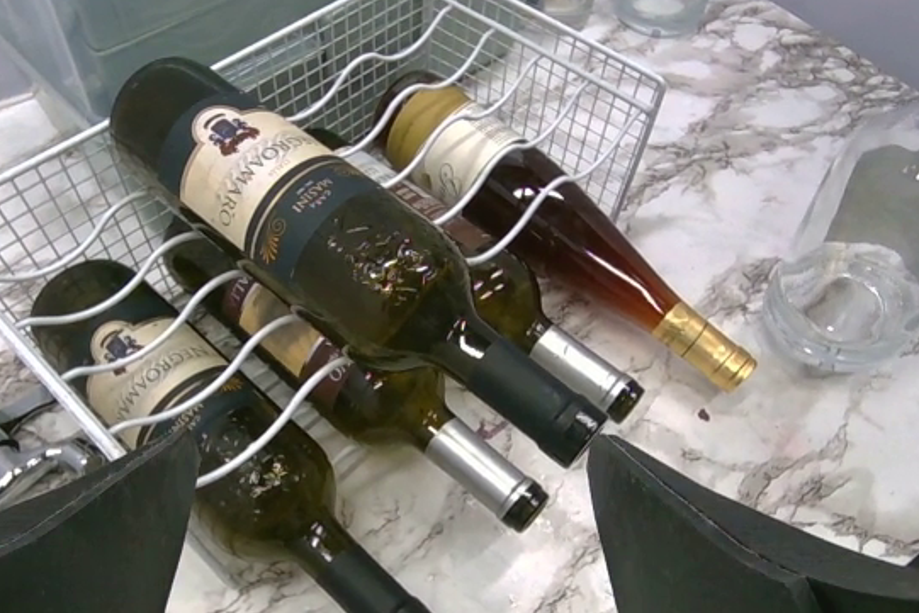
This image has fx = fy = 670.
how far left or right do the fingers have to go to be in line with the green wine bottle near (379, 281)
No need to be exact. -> left: 1 cm
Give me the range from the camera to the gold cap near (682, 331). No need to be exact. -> about 43 cm
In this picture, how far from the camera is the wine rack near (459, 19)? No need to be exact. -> about 49 cm
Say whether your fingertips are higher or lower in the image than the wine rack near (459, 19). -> lower
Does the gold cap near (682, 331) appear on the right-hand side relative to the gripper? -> yes
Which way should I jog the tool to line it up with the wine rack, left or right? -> right
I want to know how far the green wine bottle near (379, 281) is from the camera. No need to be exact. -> about 29 cm
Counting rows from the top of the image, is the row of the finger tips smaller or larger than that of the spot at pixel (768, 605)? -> smaller
